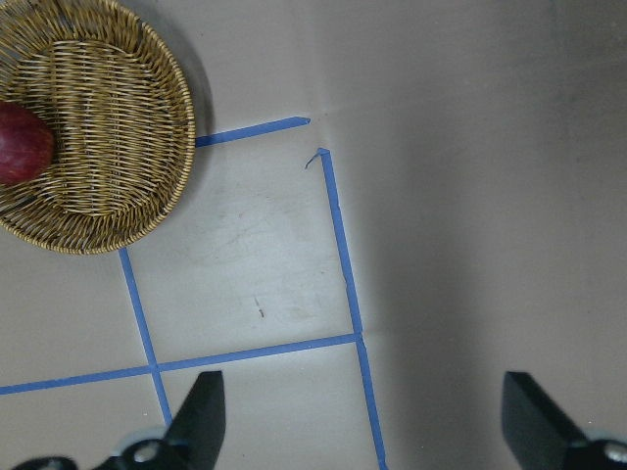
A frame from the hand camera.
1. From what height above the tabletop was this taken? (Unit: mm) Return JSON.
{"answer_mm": 469}
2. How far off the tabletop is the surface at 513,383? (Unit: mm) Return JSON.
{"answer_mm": 347}
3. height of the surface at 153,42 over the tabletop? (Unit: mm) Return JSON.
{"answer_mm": 35}
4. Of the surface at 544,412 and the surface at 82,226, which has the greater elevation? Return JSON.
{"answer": "surface at 544,412"}
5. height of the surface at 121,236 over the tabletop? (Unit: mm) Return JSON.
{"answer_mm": 33}
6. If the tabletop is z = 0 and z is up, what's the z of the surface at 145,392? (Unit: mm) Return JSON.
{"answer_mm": 0}
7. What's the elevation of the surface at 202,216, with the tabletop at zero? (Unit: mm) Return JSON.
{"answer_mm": 0}
